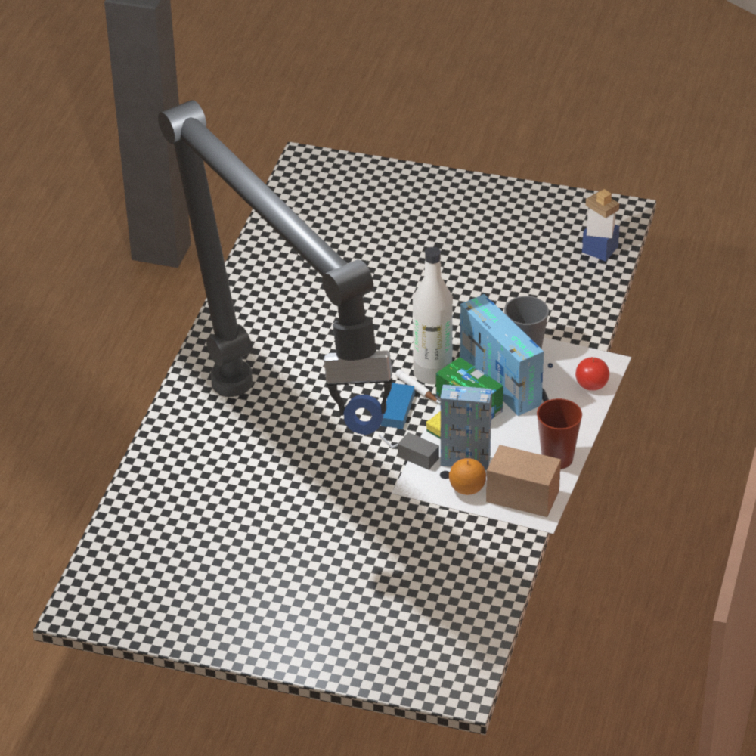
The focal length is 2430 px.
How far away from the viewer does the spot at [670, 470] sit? About 5.67 metres.
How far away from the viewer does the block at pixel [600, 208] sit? About 4.94 metres.
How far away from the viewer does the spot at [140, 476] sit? About 4.56 metres.
